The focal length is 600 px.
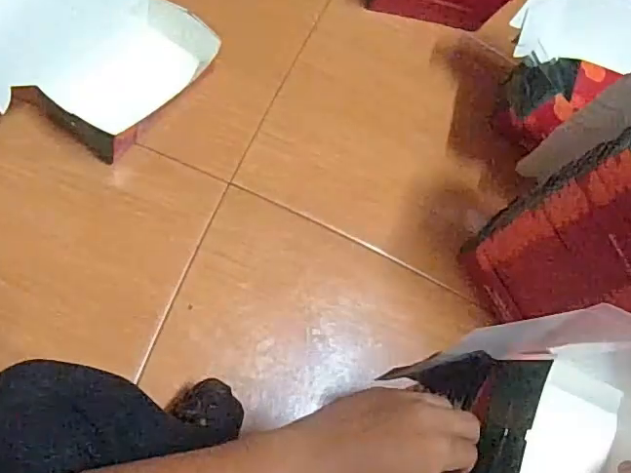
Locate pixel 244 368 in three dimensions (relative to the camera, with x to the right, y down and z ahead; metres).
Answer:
(-0.073, 0.133, 0.600)

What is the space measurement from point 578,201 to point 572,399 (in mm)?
183

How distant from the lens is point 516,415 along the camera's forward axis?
1.250ft

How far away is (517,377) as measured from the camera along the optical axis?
1.331 feet

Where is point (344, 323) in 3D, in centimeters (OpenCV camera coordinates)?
(3.1, 9.2, 63.7)

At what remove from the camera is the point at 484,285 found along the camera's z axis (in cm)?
67.6

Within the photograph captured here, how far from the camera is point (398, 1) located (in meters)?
0.806

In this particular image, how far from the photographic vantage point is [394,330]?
0.649 metres

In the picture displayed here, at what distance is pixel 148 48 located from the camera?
64.6 centimetres

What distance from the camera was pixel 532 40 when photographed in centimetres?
70.3

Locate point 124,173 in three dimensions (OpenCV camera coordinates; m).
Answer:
(-0.206, -0.075, 0.635)

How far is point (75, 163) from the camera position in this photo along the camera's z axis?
2.034ft

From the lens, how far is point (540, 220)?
55.8cm
